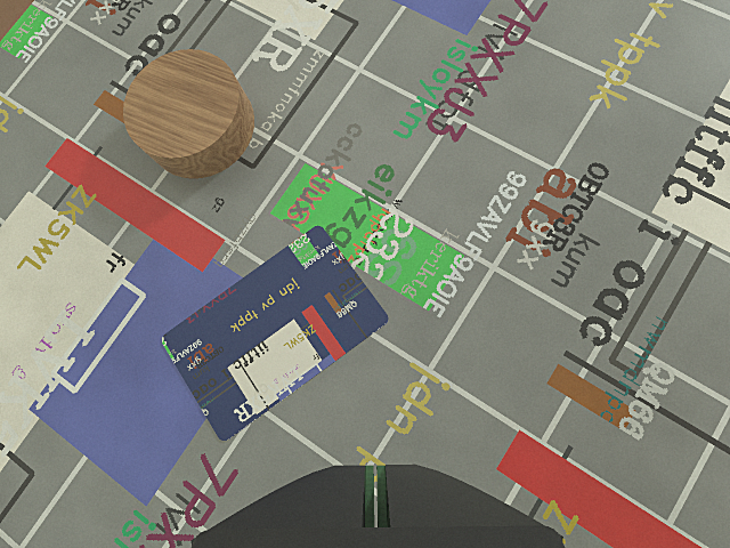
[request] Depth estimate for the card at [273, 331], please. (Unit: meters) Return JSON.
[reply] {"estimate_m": 0.235}
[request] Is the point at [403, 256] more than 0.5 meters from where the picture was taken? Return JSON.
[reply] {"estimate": false}
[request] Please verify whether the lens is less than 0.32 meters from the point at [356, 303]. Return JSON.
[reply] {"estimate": true}
